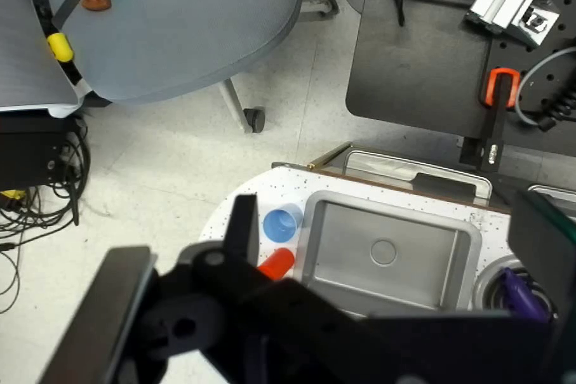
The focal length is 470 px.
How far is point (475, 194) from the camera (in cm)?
75.3
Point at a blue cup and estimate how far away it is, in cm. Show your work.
Position in the image: (282, 219)
Endpoints: (268, 213), (295, 231)
Size in pixels = √((295 - 268)² + (231 - 213)²) = 32 px
Physical size ≈ 4.6 cm
Depth = focal length × physical size / size in pixels = 470 × 4.6 / 32 = 67.6 cm
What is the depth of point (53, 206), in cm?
147.1
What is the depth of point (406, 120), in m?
0.524
